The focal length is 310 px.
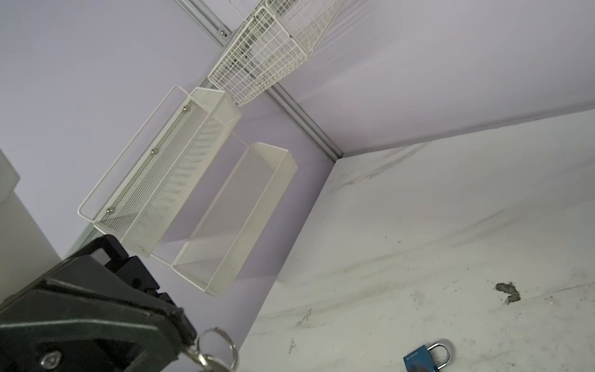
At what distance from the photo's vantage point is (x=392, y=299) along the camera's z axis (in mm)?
489

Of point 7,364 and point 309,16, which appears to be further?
point 309,16

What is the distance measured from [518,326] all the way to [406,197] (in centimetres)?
29.6

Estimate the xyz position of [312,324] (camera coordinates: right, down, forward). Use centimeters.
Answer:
(3.0, 25.3, 58.9)

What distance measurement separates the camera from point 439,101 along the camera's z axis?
0.602 m

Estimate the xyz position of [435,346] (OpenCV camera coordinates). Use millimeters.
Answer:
(183, 199, 393)

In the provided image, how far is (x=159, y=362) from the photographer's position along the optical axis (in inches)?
4.85

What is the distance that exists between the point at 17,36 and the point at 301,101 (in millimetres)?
575

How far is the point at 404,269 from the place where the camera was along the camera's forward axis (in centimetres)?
50.6

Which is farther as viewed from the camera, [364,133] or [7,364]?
[364,133]

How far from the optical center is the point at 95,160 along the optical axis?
0.639 meters

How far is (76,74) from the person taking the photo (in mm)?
636

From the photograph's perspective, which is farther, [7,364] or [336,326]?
[336,326]

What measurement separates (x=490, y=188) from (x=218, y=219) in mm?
551

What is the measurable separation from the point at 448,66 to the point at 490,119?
0.422ft

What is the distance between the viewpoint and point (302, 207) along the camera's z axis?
0.881m

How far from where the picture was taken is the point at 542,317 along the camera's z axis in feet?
1.083

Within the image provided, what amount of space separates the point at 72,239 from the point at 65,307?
0.586 meters

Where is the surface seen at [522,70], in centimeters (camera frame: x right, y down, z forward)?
(34.2, -16.3, 47.1)

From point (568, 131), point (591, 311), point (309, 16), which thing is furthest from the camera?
point (309, 16)

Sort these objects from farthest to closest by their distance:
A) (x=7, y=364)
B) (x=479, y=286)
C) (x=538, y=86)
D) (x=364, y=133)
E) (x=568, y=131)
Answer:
(x=364, y=133) → (x=538, y=86) → (x=568, y=131) → (x=479, y=286) → (x=7, y=364)

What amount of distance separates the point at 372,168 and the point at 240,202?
0.324m

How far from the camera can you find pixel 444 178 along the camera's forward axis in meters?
0.559
